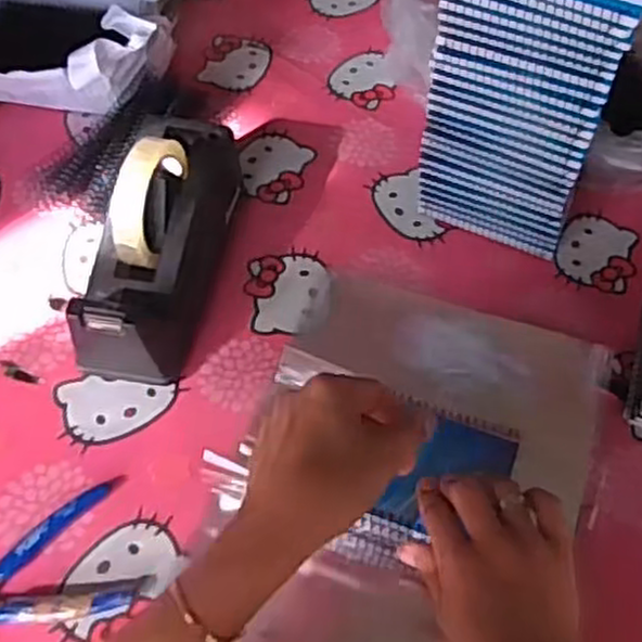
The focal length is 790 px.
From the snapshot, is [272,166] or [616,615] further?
[272,166]

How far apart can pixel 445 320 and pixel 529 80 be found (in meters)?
0.216

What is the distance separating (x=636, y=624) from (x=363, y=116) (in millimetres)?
510

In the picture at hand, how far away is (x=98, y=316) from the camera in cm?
59.1

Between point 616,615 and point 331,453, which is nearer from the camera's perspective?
point 331,453

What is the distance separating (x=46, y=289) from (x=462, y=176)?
0.366 meters

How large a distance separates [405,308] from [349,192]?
0.464ft

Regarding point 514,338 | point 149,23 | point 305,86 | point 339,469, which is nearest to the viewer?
point 339,469

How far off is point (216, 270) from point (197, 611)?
0.351 m

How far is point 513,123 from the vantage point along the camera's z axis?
585 mm

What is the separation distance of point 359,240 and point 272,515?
0.352 meters

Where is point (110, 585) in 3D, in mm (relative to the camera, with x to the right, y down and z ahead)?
(-138, 173, 592)

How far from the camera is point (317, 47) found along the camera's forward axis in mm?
845

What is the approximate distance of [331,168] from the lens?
2.500 feet

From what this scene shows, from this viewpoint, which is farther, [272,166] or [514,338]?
[272,166]

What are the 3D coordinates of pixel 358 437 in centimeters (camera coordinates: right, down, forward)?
(2.2, 6.1, 44.1)

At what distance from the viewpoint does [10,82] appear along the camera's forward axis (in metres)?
0.739

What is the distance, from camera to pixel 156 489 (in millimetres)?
622

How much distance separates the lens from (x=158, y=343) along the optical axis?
2.070ft

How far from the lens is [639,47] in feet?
2.463

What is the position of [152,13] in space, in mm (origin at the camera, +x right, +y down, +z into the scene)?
(-166, -305, 770)

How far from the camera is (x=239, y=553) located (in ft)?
1.336

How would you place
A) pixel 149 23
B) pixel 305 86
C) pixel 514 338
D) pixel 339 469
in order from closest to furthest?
pixel 339 469, pixel 514 338, pixel 149 23, pixel 305 86
